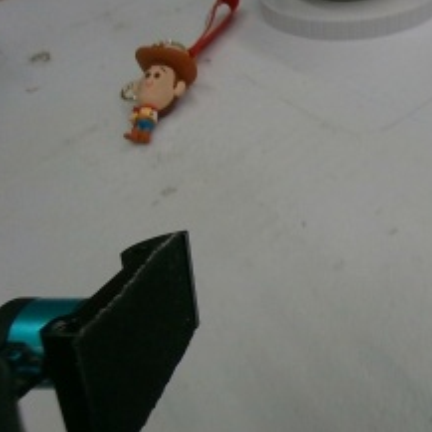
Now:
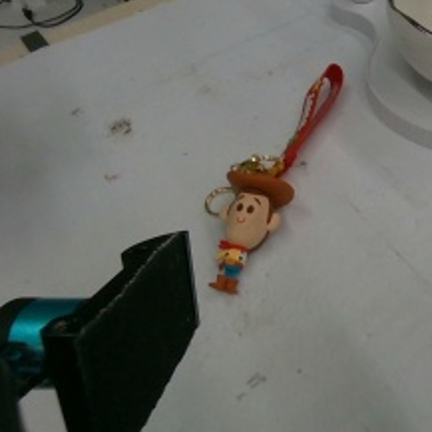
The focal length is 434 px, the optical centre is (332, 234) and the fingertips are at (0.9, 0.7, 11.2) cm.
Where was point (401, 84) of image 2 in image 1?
out of view
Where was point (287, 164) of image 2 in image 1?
[192, 54]
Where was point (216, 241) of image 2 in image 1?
[129, 112]
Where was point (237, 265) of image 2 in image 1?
[149, 120]
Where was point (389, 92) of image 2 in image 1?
[278, 2]
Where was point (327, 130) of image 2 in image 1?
[228, 38]
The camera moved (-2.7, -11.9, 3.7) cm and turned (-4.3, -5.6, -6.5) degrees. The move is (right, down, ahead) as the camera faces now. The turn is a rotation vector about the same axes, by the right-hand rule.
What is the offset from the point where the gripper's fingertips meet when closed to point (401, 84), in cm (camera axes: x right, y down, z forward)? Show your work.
Same point in image 1: out of view, so can't triangulate
Depth ≈ 30.9 cm
Right of the camera = (x - centre x) · depth / focal length = (401 - 332) · 30.9 / 434 = 4.9 cm
Down from the camera = (y - centre y) · depth / focal length = (84 - 234) · 30.9 / 434 = -10.7 cm
From the fingertips = (right, down, depth) - fingertips = (4.9, -10.7, 30.9) - (0.9, 0.7, 11.2) = (4.0, -11.4, 19.7) cm
Between the fingers? no
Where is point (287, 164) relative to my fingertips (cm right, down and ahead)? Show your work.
Same point in image 1: (192, 54)
Lens distortion: small
With the camera's turn undone = (192, 54) rotated by (4.3, 5.6, 6.5) degrees = (256, 7)
Disparity in y = 7 - 164 = -157 px
Pixels from centre = 7 - 234 = -227 px
Depth = (focal length · move down - pixels from centre · move ahead) / disparity = (434 · (-11.9) - (-227) · 3.7) / (-157) = (-5164.6 - (-839.9)) / (-157) = -4324.7 / (-157) = 27.5 cm
Right of the camera = (x - centre x) · depth / focal length = (287 - 332) · 27.5 / 434 = -2.9 cm
Down from the camera = (y - centre y) · depth / focal length = (164 - 234) · 27.5 / 434 = -4.4 cm
From the fingertips = (right, down, depth) - fingertips = (-2.9, -4.4, 27.5) - (0.9, 0.7, 11.2) = (-3.8, -5.1, 16.3) cm
Between the fingers? no
